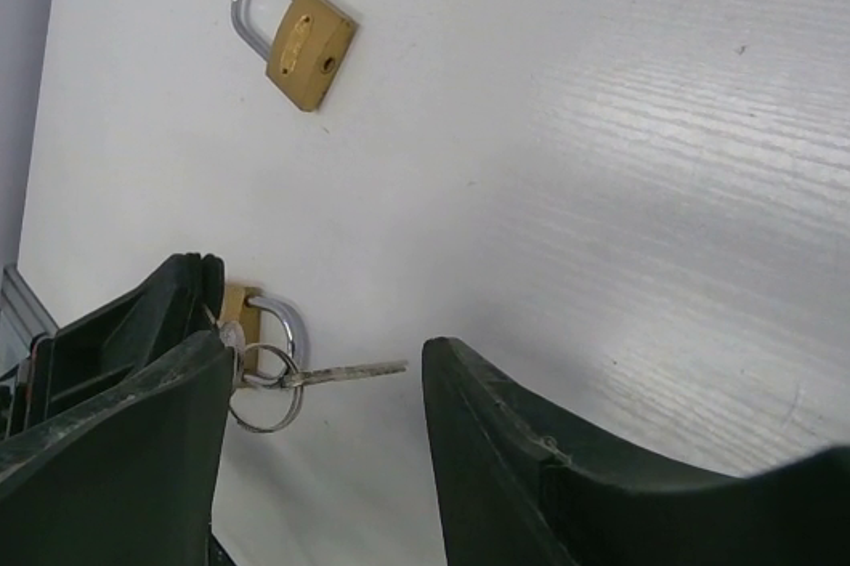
Looking at the image, how far left or right of the fingertips is the padlock seen at x=305, y=53? -> left 0.6in
Measured only along the gripper's pointing direction, how far away from the fingertips is the padlock seen at x=305, y=53? -> around 9.2in
